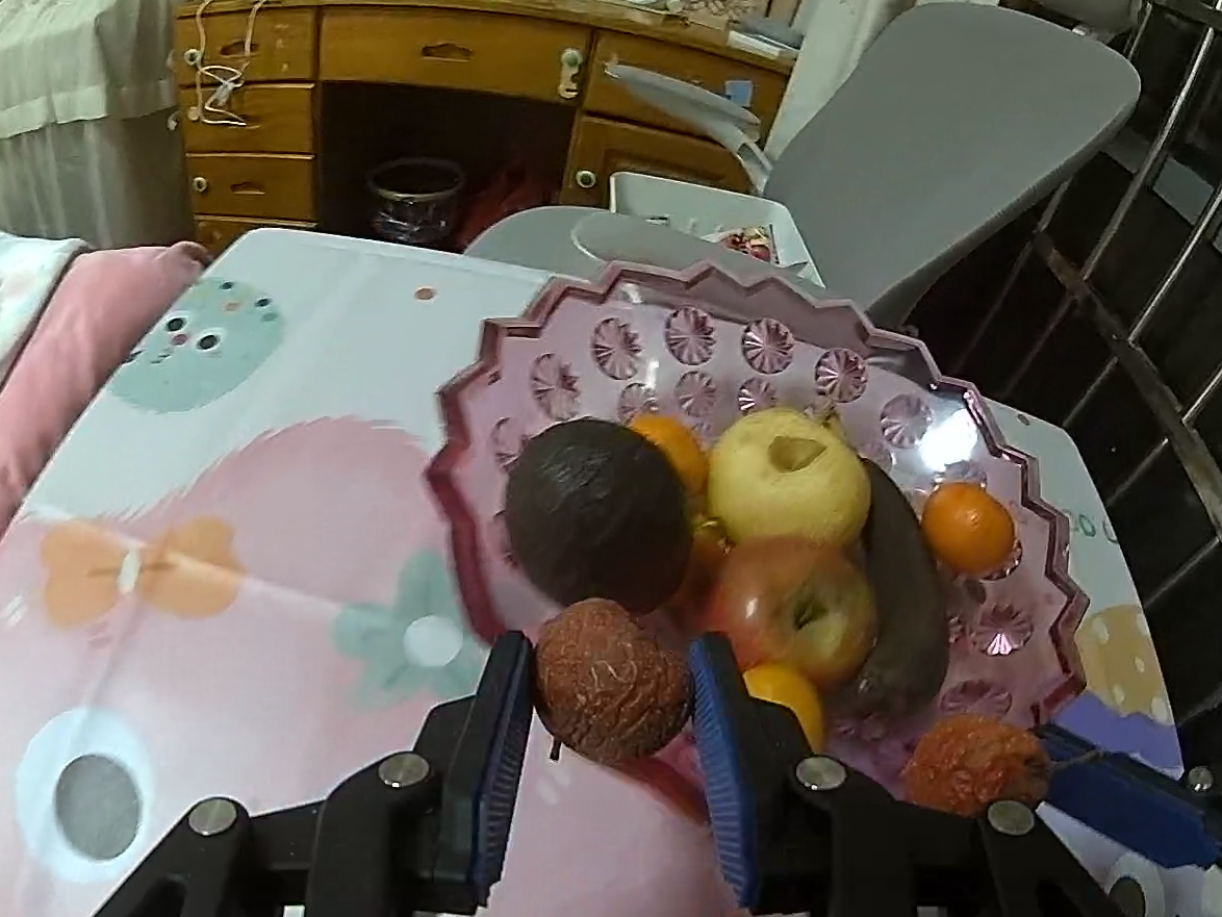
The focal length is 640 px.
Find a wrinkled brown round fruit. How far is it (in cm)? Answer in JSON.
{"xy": [613, 693], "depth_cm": 10.8}
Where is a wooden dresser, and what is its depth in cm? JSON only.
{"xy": [491, 73], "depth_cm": 91.1}
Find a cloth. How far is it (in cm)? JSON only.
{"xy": [110, 299], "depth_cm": 47.8}
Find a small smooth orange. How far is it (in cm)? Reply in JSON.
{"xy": [966, 524], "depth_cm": 23.7}
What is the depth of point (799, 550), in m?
0.20
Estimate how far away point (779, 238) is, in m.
0.78
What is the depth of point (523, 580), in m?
0.19
